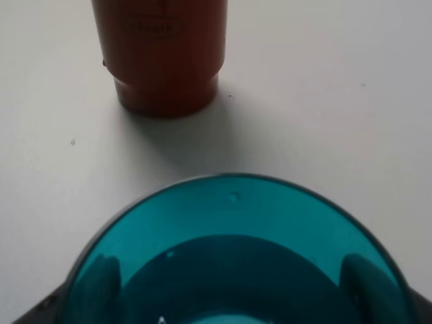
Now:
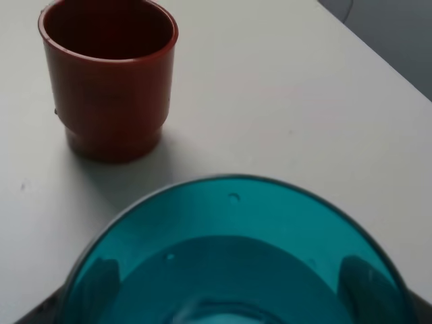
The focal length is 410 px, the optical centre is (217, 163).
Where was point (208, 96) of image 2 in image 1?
[269, 49]
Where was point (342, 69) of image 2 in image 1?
[423, 15]
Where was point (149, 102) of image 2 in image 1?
[202, 38]
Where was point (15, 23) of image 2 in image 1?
out of view
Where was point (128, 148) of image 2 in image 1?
[182, 99]
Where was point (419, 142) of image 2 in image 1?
out of view
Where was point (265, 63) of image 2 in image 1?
[332, 13]
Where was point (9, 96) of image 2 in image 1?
[59, 59]
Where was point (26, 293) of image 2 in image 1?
[73, 251]
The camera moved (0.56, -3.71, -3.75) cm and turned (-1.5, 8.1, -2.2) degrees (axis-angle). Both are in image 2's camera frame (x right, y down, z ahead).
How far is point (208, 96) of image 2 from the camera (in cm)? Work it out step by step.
Same point in image 1: (269, 49)
Lens distortion: small
Corrected for the turn = (269, 49) rotated by (1.5, -8.1, 2.2) degrees = (215, 39)
Disparity in y = 39 − 96 = -57 px
Pixels from centre = 39 − 163 = -124 px
Depth = (focal length × move down − pixels from centre × move ahead) / disparity = (410 × (-3.71) − (-124) × (-3.75)) / (-57) = (-1521.1 − 465) / (-57) = -1986.1 / (-57) = 34.8 cm
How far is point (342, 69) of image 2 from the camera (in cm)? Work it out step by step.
Same point in image 1: (423, 15)
Lens distortion: small
Corrected for the turn = (423, 15) rotated by (1.5, -8.1, 2.2) degrees = (362, 18)
Disparity in y = 18 − 69 = -51 px
Pixels from centre = 18 − 163 = -145 px
Depth = (focal length × move down − pixels from centre × move ahead) / disparity = (410 × (-3.71) − (-145) × (-3.75)) / (-51) = (-1521.1 − 543.75) / (-51) = -2064.85 / (-51) = 40.5 cm
